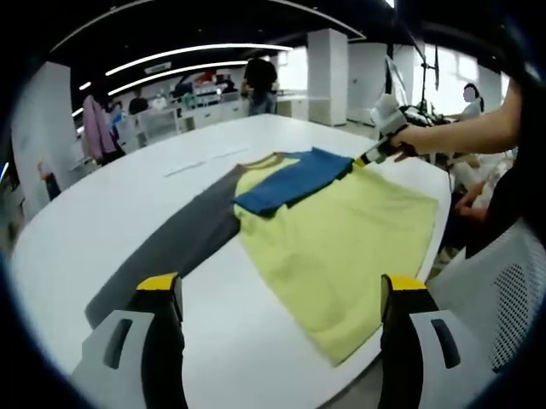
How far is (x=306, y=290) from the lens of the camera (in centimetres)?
18.5

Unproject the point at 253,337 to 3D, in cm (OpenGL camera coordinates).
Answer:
(-2.7, -13.7, -14.1)

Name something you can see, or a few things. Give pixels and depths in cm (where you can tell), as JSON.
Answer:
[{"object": "white table", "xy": [103, 204]}, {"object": "yellow shirt", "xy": [341, 234], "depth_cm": 25.4}, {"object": "white mesh chair", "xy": [503, 298]}]

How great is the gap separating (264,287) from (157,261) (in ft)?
0.543

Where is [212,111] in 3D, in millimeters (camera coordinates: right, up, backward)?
(-925, 1212, -2135)

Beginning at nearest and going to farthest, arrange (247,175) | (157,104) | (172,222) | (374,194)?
1. (172,222)
2. (374,194)
3. (247,175)
4. (157,104)

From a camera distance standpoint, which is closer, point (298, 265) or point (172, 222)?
point (298, 265)

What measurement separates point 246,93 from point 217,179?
2.306 m

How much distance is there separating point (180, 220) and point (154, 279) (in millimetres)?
232

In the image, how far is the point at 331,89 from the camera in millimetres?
3654

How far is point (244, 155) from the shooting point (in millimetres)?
523

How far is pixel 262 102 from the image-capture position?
2213 mm

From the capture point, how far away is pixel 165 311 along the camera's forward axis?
6.0 cm

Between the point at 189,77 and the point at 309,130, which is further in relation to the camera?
the point at 189,77

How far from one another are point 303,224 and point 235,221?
0.350 feet

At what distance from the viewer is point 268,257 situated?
223mm

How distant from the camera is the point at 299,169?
0.416 meters

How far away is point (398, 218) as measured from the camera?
0.272 meters
